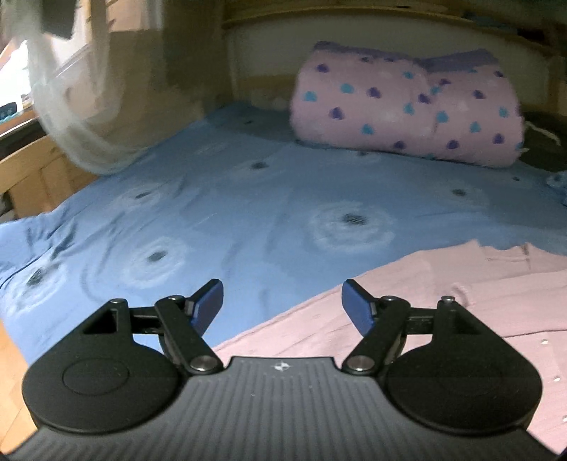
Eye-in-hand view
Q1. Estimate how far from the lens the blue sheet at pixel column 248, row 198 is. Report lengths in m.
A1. 0.63 metres.

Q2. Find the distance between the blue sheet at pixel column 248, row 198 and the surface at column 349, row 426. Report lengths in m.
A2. Somewhere around 0.61 metres.

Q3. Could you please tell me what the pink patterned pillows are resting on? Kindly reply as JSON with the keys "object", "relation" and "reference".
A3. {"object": "pink patterned pillows", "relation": "on", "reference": "blue sheet"}

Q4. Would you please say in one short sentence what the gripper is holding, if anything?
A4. The gripper does not appear to be holding anything.

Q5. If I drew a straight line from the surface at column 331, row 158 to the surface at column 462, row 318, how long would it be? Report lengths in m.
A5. That's roughly 0.80 metres.

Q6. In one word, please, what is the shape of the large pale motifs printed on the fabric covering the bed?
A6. Round

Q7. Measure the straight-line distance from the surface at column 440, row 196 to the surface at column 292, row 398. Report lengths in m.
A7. Approximately 0.70 metres.

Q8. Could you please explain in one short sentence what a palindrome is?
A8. A palindrome is a word or phrase that reads the same forwards and backwards.

